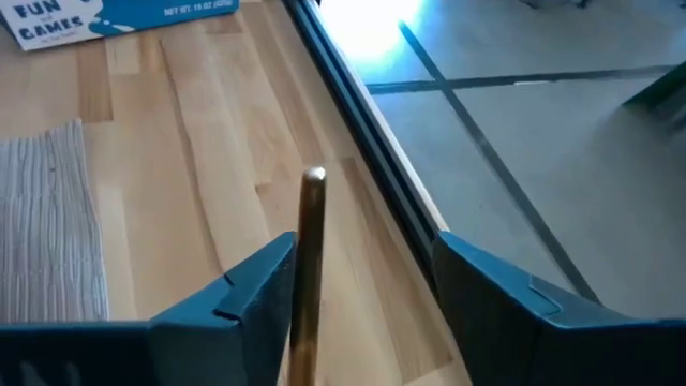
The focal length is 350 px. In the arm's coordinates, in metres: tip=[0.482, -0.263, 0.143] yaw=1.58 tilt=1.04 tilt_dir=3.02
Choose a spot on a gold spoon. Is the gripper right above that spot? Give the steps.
Gold spoon: at (311, 247)
Where the gripper would land: (304, 357)
Error right in the image ≈ -0.020 m, after correcting for the viewing angle (in raw pixels, the point is right of the landing spot)
Error up in the image ≈ -0.009 m, after correcting for the viewing angle (in raw pixels, the point is above the landing spot)
Image right, in the arm's axes = (cos(yaw), sin(yaw)) = (cos(1.58), sin(1.58)) = (-0.009, 1.000)
Image up, in the arm's axes = (-sin(yaw), cos(yaw)) = (-1.000, -0.009)
Move = error right × image right + error up × image up = -0.020 × (-0.009, 1.000) + (-0.009) × (-1.000, -0.009) = (0.009, -0.020) m
Target = tip + move = (0.482, -0.263) + (0.009, -0.020) = (0.491, -0.283) m
Length of the move = √(0.009² + (-0.020)²) = 0.022 m
Lined up (within 0.02 m)? 0.022 ≥ 0.02, so no
